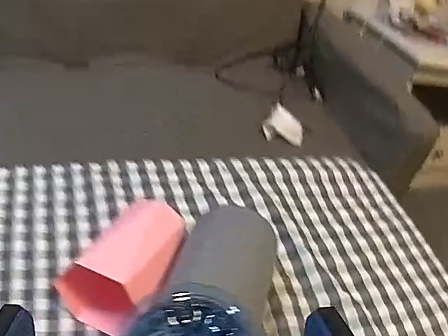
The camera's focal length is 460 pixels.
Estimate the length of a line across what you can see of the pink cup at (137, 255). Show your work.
Physical size ≈ 10.9 cm
Endpoints: (76, 318), (178, 214)
Size in the image = √((178 − 76)² + (318 − 214)²) = 146 px
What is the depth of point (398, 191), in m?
0.909
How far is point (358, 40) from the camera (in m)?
1.047
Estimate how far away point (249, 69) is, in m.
1.156
